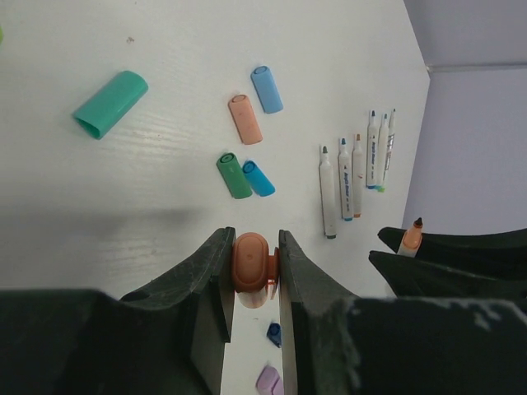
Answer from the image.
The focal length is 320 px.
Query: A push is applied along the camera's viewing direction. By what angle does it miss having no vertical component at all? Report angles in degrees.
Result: 33
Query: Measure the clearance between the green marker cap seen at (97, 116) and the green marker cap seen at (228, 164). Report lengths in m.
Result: 0.07
